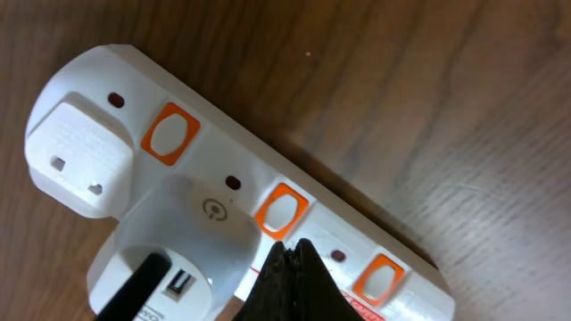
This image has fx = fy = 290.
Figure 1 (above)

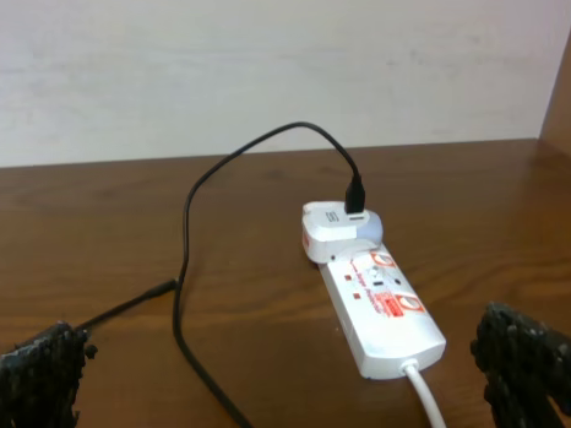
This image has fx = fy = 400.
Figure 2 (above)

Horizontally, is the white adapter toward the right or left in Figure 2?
Right
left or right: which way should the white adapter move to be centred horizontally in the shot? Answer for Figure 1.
Right
